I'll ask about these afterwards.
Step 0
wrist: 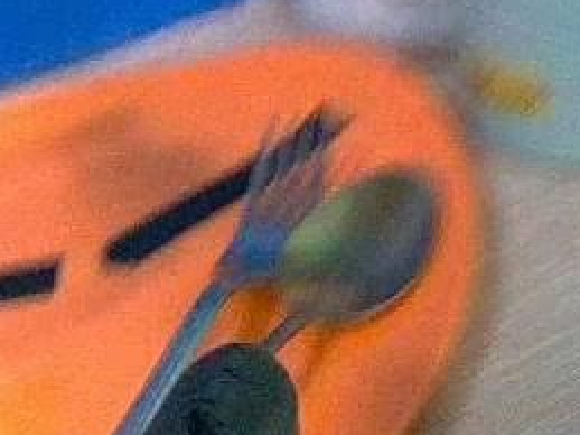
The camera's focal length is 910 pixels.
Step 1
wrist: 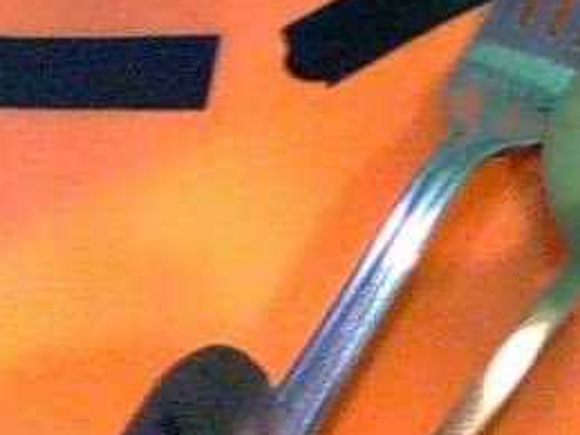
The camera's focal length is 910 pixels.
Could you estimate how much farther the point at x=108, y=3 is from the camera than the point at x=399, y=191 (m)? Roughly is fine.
About 0.05 meters further away.

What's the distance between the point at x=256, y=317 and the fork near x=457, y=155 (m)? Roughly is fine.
Best guess: 0.04 meters.

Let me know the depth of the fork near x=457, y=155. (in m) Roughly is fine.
It's roughly 0.14 meters from the lens.

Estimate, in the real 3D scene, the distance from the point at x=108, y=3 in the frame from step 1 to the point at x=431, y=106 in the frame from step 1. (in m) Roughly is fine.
Straight line: 0.07 meters.

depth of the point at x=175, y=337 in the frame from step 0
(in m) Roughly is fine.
The depth is 0.23 meters.

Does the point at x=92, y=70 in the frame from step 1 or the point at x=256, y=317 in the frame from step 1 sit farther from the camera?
The point at x=92, y=70 in the frame from step 1, I'd say.

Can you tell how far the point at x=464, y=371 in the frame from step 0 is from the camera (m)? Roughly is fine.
It's about 0.23 meters away.

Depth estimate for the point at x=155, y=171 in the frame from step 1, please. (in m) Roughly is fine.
Around 0.17 meters.

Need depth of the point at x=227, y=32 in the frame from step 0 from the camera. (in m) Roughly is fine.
0.40 meters or so.

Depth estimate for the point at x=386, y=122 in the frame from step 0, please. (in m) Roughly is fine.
Estimated at 0.30 meters.

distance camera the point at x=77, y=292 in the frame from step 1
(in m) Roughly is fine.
About 0.16 meters.

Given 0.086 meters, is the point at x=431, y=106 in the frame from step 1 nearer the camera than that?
no

